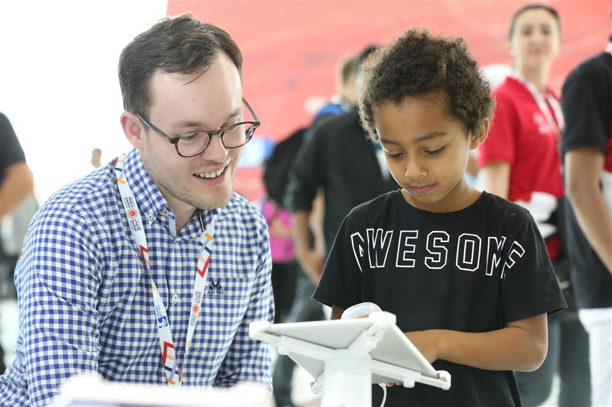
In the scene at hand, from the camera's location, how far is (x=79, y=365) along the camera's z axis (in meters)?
1.30

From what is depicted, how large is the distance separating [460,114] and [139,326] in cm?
78

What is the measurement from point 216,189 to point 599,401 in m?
1.40

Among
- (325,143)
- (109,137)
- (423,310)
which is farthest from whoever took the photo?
(325,143)

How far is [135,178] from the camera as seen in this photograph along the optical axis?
1538mm

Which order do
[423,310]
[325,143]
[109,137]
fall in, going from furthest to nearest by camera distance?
[325,143] → [109,137] → [423,310]

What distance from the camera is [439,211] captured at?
1.42 m

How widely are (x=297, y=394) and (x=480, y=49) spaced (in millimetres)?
2455

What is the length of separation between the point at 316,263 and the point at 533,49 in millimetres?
1365

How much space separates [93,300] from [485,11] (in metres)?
3.46

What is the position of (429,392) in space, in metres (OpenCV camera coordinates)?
(0.24, 0.36, 1.34)

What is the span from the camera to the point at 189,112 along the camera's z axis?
1475 millimetres

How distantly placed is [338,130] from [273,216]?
121cm

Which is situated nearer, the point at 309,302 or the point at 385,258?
the point at 385,258

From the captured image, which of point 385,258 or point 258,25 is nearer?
point 385,258

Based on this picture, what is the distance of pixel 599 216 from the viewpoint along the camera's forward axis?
2.17 metres

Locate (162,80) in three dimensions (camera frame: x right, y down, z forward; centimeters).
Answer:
(-31, -26, 150)

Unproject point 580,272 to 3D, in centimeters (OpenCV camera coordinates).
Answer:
(89, 23, 228)

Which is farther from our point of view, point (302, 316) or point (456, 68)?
point (302, 316)

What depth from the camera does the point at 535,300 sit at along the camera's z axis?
4.23 feet

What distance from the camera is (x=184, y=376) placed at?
1553 mm

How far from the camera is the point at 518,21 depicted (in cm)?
283

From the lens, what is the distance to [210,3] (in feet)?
8.29
